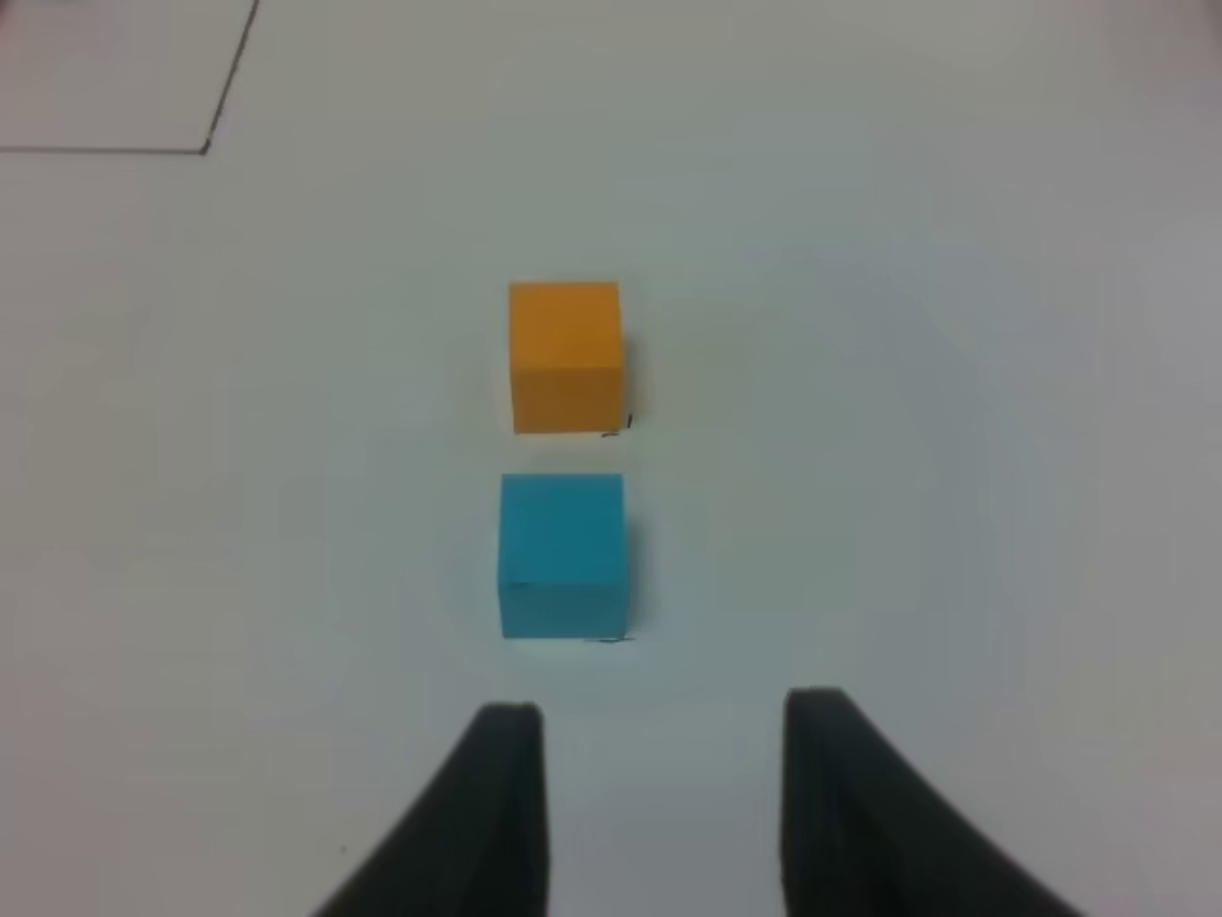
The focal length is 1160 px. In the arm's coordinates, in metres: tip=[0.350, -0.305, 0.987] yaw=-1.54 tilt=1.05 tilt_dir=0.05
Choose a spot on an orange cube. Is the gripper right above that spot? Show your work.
Orange cube: pixel (566, 339)
Spot straight below the gripper: below the image
Error right in the image ~ -0.016 m
Error up in the image ~ 0.239 m
Image right, in the arm's axes = (cos(yaw), sin(yaw)) = (cos(-1.54), sin(-1.54)) = (0.031, -1.000)
Image up, in the arm's axes = (-sin(yaw), cos(yaw)) = (1.000, 0.031)
Move = error right * image right + error up * image up = -0.016 * (0.031, -1.000) + 0.239 * (1.000, 0.031) = (0.239, 0.023) m
Target = tip + move = (0.350, -0.305) + (0.239, 0.023) = (0.589, -0.282) m
Distance to move = sqrt(0.239**2 + 0.023**2) = 0.240 m
Lined up (within 0.02 m)? 0.240 >= 0.02, so no
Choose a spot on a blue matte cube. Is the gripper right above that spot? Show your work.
Blue matte cube: pixel (562, 577)
Spot straight below the gripper: below the image
Error right in the image ~ -0.016 m
Error up in the image ~ 0.143 m
Image right, in the arm's axes = (cos(yaw), sin(yaw)) = (cos(-1.54), sin(-1.54)) = (0.031, -1.000)
Image up, in the arm's axes = (-sin(yaw), cos(yaw)) = (1.000, 0.031)
Move = error right * image right + error up * image up = -0.016 * (0.031, -1.000) + 0.143 * (1.000, 0.031) = (0.143, 0.020) m
Target = tip + move = (0.350, -0.305) + (0.143, 0.020) = (0.493, -0.285) m
Distance to move = sqrt(0.143**2 + 0.020**2) = 0.144 m
Lined up (within 0.02 m)? 0.144 >= 0.02, so no
